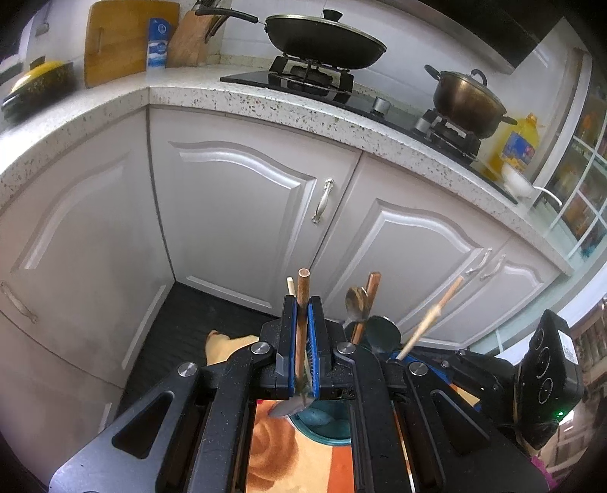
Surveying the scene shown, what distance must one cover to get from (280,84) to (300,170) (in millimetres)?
193

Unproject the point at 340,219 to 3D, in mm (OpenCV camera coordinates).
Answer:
(84, -60, 487)

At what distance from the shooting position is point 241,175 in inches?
17.58

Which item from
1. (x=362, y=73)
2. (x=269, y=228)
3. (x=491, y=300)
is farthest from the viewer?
(x=362, y=73)

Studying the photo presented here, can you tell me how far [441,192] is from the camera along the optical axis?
0.387m

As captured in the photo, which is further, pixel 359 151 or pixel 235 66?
pixel 235 66

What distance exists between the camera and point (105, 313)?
1.321 ft

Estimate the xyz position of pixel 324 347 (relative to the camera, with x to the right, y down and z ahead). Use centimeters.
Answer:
(0.9, 3.7, 8.1)

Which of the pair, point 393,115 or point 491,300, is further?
point 491,300

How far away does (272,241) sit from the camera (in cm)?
56.3

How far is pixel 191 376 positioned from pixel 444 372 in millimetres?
183

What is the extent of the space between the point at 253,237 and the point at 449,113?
63.5 centimetres

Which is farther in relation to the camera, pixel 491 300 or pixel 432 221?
pixel 491 300

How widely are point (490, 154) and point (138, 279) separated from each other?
1412 mm

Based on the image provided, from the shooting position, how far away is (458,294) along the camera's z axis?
59.4 cm

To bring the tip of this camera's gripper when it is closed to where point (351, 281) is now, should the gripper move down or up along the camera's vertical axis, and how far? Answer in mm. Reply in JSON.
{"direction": "down", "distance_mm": 57}

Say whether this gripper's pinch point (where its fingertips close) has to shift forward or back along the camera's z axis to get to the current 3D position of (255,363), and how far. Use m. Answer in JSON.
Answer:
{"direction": "back", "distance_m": 0.059}

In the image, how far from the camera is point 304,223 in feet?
1.672

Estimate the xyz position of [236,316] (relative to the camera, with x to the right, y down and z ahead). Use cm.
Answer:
(-24.0, 25.4, 82.7)

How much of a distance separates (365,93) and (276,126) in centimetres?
59.2

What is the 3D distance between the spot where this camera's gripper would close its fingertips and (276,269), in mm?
513

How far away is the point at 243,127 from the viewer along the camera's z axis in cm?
37.0

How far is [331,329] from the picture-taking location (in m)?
0.096

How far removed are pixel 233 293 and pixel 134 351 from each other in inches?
16.19

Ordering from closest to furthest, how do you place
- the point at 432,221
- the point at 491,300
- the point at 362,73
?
the point at 432,221 < the point at 491,300 < the point at 362,73

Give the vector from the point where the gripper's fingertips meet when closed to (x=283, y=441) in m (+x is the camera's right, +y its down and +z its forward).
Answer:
(-0.022, 0.220, 0.098)

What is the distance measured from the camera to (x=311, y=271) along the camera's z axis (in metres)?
0.622
